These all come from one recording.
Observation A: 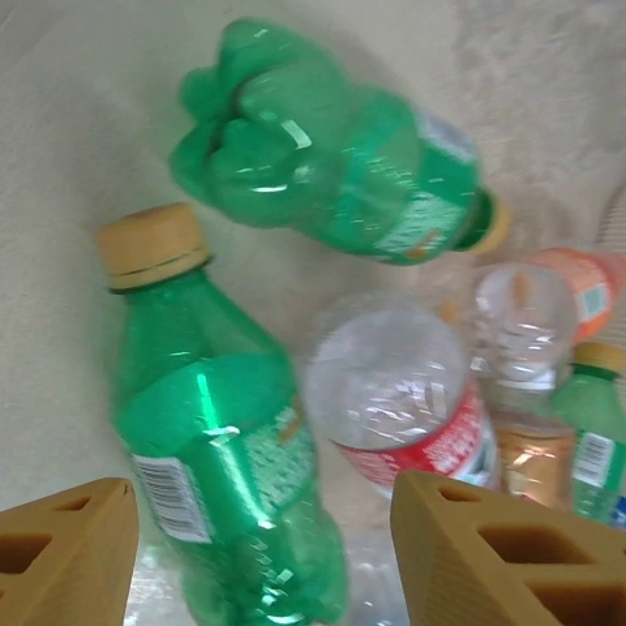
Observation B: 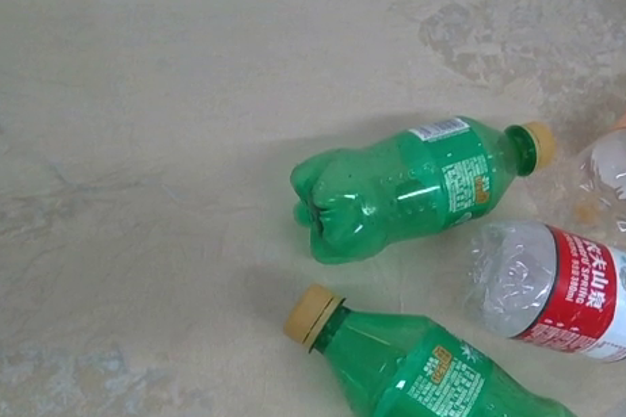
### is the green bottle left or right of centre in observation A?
left

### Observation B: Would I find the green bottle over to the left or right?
right

